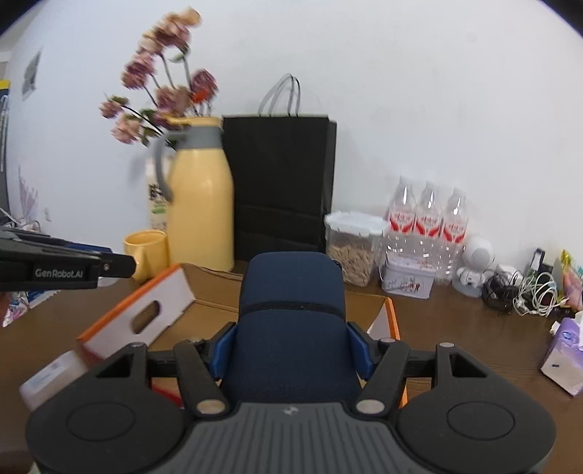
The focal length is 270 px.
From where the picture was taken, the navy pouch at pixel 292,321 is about 11.6 cm away.
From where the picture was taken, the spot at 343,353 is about 10.9 cm away.
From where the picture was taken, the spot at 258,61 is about 54.2 cm away.
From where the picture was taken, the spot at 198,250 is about 49.0 cm away.
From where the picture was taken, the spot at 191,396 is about 6.0 cm away.
